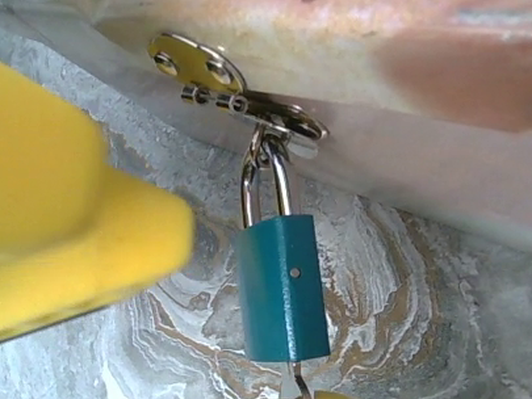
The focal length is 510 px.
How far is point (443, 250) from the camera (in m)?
0.129
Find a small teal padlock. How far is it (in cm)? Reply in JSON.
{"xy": [281, 289], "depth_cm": 8.4}
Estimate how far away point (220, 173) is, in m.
0.191
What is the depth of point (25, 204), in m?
0.053
